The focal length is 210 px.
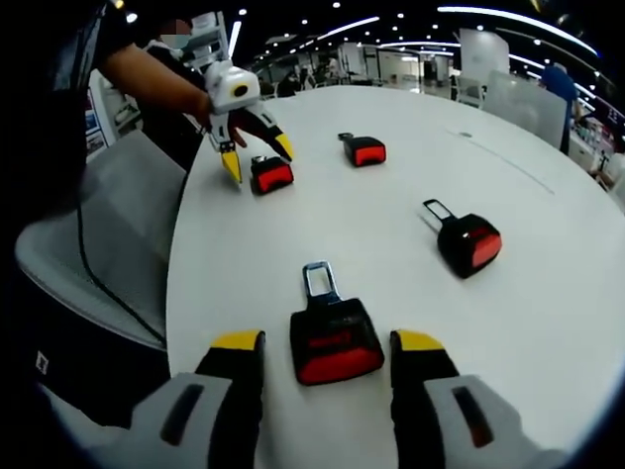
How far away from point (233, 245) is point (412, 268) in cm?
17.5

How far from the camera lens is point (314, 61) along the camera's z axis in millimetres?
4476

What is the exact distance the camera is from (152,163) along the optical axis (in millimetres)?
324

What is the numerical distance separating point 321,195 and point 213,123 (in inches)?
8.23

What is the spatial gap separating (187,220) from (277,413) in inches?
10.85

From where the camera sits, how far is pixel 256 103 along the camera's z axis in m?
0.28

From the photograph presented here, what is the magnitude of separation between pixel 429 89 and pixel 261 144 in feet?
19.68

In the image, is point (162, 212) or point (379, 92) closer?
point (162, 212)

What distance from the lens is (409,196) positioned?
0.22m

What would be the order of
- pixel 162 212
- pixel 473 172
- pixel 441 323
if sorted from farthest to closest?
1. pixel 162 212
2. pixel 473 172
3. pixel 441 323

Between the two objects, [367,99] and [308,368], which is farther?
[367,99]

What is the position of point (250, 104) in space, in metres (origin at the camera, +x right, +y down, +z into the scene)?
(-0.101, -0.209, 0.278)

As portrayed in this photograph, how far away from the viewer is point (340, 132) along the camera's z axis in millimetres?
422

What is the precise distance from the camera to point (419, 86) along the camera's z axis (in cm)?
427.5

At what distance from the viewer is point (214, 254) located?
0.677 ft

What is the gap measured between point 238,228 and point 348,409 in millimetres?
208

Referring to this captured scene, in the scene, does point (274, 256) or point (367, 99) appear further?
point (367, 99)

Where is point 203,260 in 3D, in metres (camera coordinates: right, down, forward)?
(-0.117, 0.027, 0.203)

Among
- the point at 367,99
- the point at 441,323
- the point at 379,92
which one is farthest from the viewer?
the point at 379,92

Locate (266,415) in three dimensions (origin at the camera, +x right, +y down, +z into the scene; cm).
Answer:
(-3.0, 11.4, 9.3)

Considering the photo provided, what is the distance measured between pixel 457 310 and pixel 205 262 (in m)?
0.23

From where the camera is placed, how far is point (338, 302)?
11.9 centimetres

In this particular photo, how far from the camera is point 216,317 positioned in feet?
0.50
